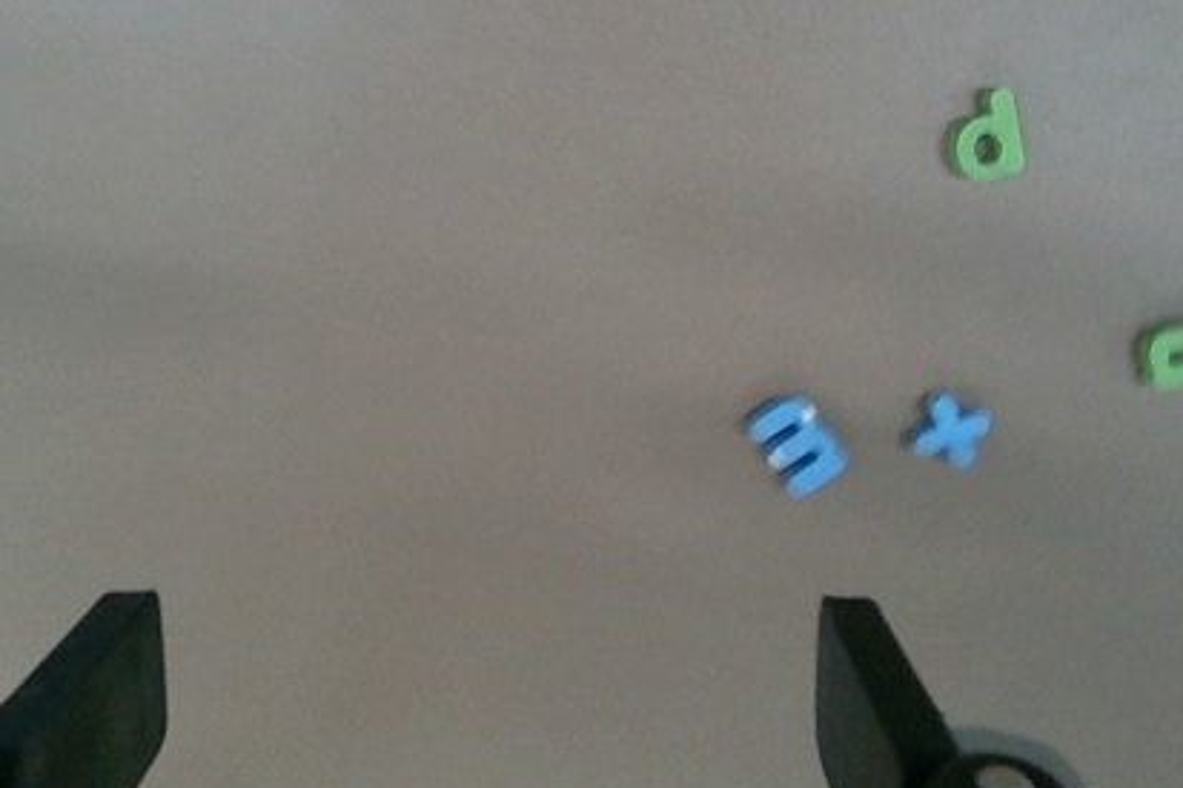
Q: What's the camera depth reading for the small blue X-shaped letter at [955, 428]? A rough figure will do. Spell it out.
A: forty-three centimetres
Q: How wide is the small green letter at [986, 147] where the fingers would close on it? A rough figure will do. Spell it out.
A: three centimetres
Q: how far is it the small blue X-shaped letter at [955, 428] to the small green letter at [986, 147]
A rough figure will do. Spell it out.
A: eleven centimetres
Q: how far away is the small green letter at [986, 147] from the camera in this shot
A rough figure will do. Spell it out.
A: forty-two centimetres
